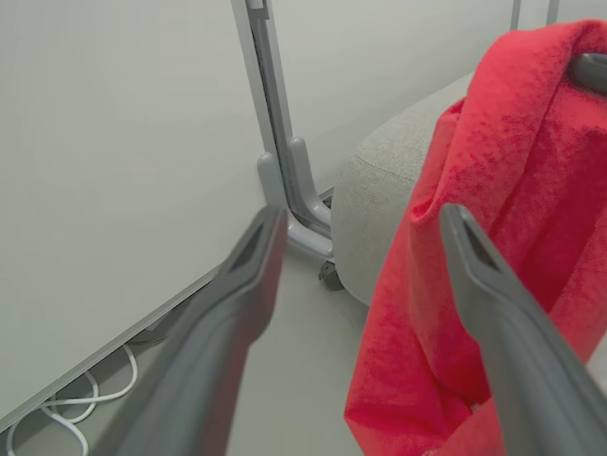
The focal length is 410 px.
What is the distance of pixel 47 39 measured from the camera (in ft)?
1.628

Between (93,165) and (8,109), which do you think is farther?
(93,165)

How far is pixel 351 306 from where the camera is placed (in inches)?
30.14

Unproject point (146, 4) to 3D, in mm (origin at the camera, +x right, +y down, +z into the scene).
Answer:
(-209, -299, 547)

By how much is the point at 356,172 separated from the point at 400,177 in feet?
0.250

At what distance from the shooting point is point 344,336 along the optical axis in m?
0.718

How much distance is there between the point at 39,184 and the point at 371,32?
2.207 feet

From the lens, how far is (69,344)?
0.663 m

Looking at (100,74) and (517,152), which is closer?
(517,152)

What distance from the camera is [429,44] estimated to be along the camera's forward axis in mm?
1007

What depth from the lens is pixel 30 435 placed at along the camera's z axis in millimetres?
692

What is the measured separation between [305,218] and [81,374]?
18.75 inches

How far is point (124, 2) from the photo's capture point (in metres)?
0.531

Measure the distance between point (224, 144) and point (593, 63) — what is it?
64.7 centimetres

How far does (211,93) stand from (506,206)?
0.611 metres

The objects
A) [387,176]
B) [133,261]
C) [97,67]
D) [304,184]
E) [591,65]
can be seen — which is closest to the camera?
[591,65]

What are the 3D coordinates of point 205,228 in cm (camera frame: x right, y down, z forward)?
(-16.7, -0.1, 75.1)

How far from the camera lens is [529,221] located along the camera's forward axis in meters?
0.125

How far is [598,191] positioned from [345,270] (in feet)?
1.665

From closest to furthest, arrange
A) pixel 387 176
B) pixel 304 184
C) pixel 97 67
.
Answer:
pixel 387 176 < pixel 97 67 < pixel 304 184

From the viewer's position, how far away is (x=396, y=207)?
0.470 m

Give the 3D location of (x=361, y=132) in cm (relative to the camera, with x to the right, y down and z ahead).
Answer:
(14.2, -23.1, 94.9)

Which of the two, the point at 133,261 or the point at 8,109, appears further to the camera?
the point at 133,261
